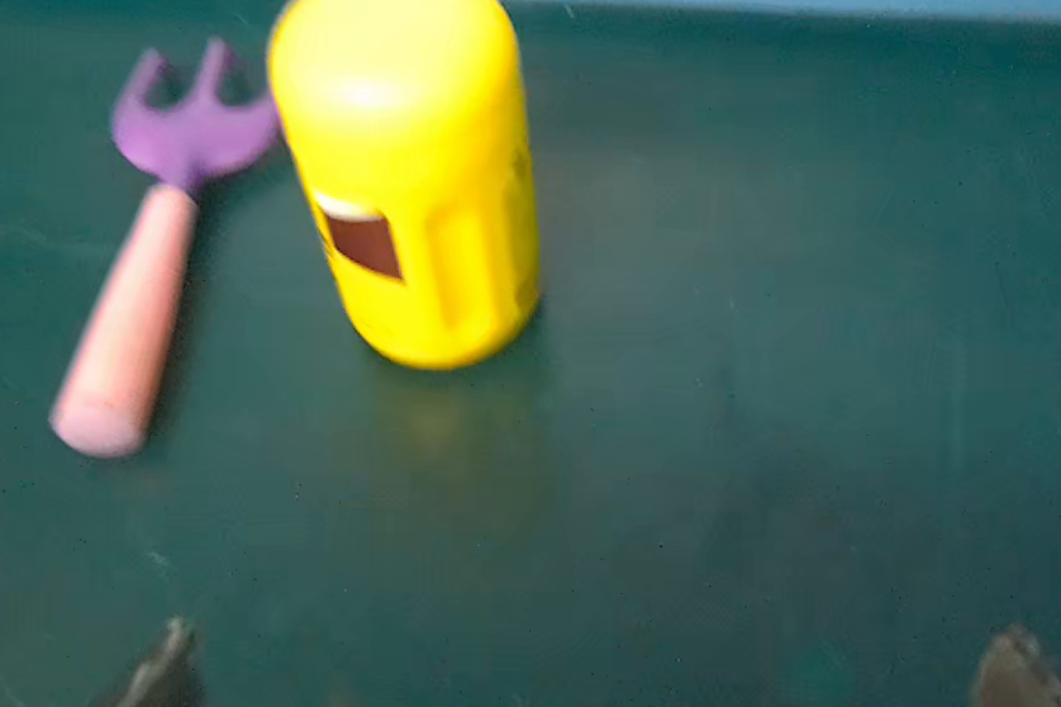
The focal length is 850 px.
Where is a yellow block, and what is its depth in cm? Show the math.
Position in the image: (390, 48)
Edge pixels: (308, 196), (526, 128)
Apparent size = √((526 − 308)² + (196 − 128)²) = 228 px
True size ≈ 6.9 cm
Depth = focal length × true size / apparent size = 850 × 6.9 / 228 = 25.7 cm
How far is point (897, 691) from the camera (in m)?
0.242
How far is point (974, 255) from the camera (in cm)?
35.5
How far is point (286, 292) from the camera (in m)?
0.354
